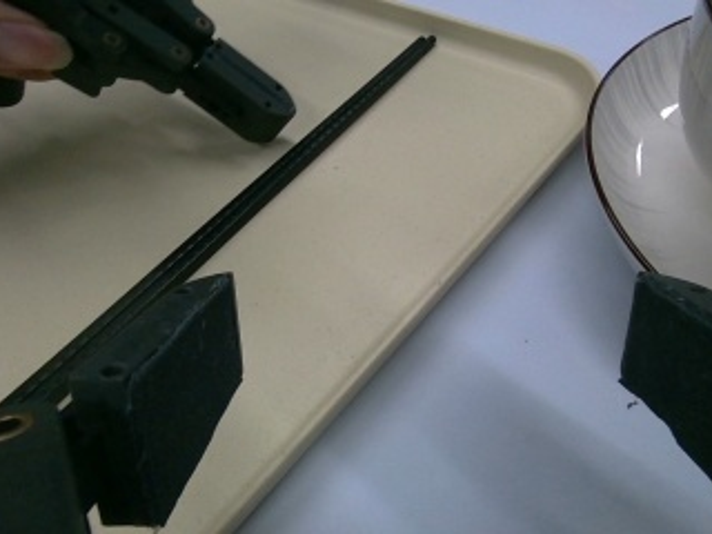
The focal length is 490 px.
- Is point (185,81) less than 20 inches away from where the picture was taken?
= Yes
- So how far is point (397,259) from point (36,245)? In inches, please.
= 6
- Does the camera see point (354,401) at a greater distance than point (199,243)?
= No
